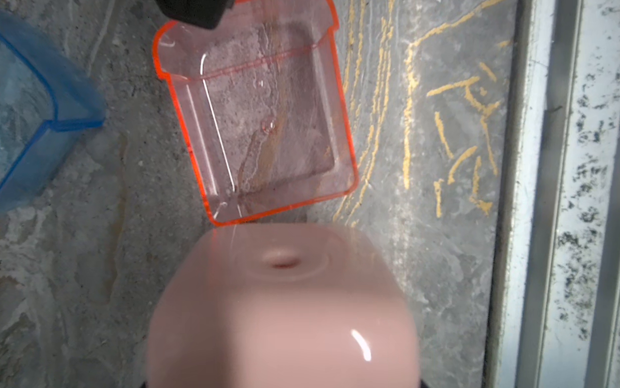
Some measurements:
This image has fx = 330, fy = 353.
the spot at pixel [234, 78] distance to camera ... 127 mm.
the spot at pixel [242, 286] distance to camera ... 66 mm.
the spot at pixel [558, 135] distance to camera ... 140 mm.
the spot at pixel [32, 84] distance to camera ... 122 mm.
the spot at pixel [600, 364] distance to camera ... 158 mm.
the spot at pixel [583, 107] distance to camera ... 139 mm.
